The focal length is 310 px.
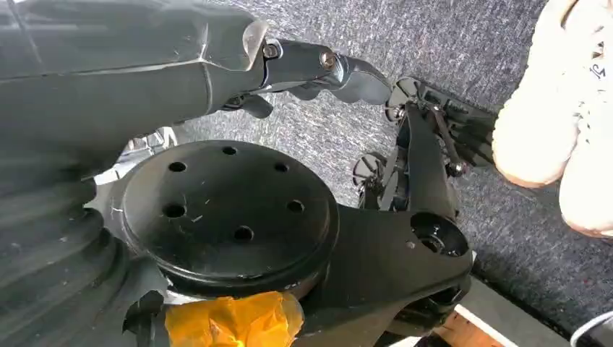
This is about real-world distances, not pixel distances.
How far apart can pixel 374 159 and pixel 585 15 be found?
368 mm

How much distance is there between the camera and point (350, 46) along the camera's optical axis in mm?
573

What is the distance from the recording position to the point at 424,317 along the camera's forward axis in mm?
201

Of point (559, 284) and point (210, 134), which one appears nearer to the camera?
point (559, 284)

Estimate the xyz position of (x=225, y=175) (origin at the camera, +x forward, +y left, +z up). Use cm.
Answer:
(15.4, 4.3, 0.0)

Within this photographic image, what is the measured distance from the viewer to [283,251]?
128 millimetres

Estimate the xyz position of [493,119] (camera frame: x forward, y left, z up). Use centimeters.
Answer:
(45.7, -27.0, 8.3)

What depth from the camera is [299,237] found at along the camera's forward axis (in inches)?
5.35

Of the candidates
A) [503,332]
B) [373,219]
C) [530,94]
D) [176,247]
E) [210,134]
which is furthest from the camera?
[210,134]

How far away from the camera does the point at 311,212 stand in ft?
0.489

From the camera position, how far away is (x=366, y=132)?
61.5cm

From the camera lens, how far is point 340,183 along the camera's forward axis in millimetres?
702

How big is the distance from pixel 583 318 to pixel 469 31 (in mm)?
481

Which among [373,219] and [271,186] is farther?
[373,219]

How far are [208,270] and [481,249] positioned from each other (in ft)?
1.829

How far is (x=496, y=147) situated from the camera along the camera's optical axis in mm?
379

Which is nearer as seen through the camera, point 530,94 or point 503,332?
point 530,94

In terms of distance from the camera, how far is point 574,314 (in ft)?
1.603

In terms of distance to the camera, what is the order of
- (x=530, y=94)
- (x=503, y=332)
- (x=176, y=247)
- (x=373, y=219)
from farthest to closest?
(x=503, y=332), (x=530, y=94), (x=373, y=219), (x=176, y=247)

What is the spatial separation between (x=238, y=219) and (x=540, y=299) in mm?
594

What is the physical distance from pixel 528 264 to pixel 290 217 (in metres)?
0.533

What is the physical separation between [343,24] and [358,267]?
51.2 cm

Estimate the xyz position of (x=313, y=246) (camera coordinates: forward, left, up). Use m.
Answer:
(0.135, -0.001, -0.031)
